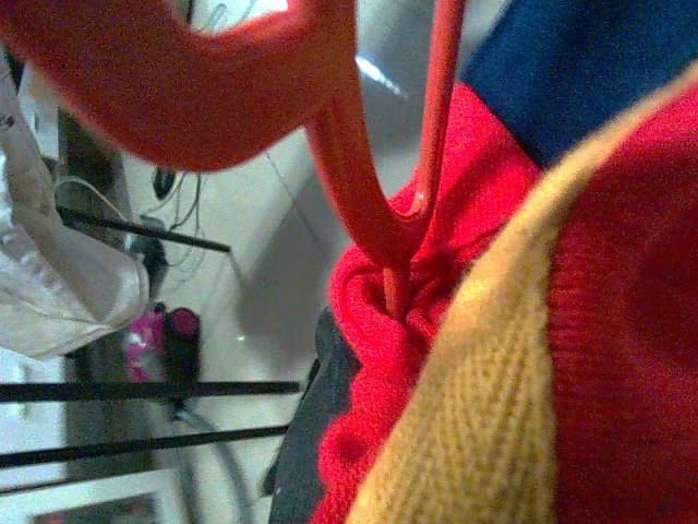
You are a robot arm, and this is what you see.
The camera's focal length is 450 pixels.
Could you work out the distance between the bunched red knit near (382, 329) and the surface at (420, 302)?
About 11 mm.
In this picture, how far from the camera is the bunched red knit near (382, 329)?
About 79 mm.
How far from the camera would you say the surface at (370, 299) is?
About 85 mm.
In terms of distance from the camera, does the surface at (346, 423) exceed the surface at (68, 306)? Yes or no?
No.
